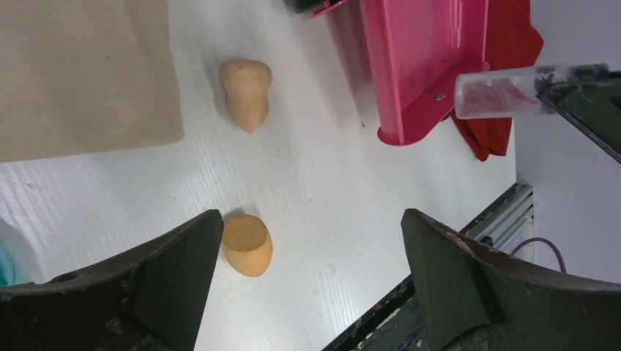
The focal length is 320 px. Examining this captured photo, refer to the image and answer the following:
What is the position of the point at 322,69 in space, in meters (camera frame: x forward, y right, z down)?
(0.312, 0.007, -0.106)

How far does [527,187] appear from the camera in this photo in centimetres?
67.7

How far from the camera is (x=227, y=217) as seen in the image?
0.888 ft

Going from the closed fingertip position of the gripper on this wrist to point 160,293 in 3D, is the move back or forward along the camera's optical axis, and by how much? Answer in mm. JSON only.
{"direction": "back", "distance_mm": 62}

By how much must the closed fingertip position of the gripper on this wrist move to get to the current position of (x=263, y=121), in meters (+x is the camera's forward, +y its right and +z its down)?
(0.104, -0.039, -0.063)

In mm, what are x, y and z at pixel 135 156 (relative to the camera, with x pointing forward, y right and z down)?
(223, -127, -15)

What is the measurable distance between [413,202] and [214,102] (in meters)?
0.29

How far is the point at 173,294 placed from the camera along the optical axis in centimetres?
9.6

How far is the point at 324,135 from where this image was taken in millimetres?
323

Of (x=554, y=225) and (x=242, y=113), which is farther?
(x=554, y=225)

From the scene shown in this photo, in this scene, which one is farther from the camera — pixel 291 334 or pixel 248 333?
pixel 291 334

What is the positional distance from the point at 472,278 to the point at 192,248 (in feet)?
0.29

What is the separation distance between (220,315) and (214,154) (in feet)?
0.46

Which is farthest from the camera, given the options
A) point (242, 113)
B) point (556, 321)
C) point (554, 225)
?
point (554, 225)

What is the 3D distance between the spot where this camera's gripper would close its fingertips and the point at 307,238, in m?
0.18

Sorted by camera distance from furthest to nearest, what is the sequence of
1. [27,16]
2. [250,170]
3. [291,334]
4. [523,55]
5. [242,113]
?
[523,55] > [291,334] > [250,170] > [242,113] > [27,16]

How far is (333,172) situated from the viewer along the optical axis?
33.5cm

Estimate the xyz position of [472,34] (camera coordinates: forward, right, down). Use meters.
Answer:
(0.350, 0.175, -0.159)

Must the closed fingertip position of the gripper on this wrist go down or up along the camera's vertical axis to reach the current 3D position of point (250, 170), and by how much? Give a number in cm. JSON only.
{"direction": "up", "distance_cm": 2.4}

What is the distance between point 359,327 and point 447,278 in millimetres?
334

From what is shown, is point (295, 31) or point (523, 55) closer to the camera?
point (295, 31)

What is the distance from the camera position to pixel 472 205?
0.53 metres

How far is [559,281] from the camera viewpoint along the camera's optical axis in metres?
0.07

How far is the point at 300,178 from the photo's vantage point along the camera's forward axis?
0.31m

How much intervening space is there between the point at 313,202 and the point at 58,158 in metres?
0.21

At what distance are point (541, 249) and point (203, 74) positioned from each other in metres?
0.80

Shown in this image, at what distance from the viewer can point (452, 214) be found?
489 mm
